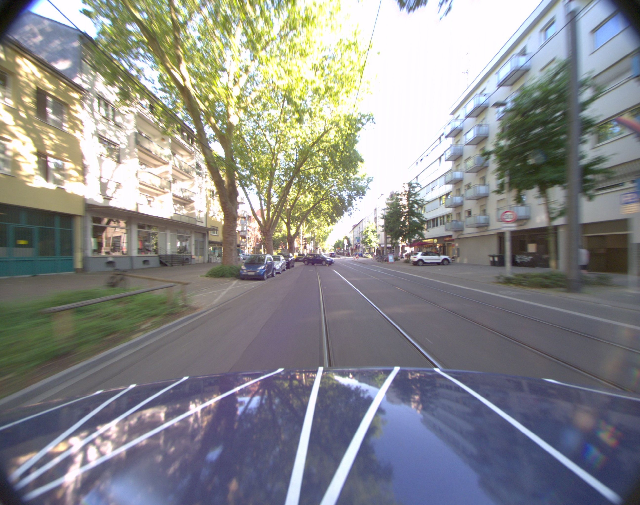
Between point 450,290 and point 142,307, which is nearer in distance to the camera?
point 142,307

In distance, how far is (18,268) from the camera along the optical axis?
1243cm

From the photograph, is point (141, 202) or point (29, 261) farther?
point (141, 202)

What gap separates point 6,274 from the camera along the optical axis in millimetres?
11934

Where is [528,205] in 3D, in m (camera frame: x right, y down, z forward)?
(15.45, -3.70, 16.75)

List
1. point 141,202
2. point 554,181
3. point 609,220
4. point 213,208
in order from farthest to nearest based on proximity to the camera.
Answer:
point 213,208 > point 141,202 > point 609,220 > point 554,181

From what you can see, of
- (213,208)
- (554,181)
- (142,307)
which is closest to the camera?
(142,307)

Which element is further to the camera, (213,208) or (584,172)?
(213,208)

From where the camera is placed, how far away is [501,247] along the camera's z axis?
20.1m

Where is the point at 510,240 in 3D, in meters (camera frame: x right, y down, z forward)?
(17.17, -1.30, 20.34)

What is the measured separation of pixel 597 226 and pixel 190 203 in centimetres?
3565

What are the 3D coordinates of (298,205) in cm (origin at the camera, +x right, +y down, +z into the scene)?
(-446, -978, 4392)

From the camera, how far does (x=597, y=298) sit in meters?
7.52

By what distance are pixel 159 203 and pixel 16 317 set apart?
22663mm

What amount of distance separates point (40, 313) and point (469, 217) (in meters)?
27.9

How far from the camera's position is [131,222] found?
19081 mm

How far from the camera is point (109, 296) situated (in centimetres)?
745

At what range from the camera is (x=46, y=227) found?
50.3 feet

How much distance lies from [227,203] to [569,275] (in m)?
16.0

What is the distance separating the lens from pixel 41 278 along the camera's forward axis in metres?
13.1

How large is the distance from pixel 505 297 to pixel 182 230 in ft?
103

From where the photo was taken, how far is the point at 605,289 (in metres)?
9.00

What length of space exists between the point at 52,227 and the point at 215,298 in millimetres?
16504
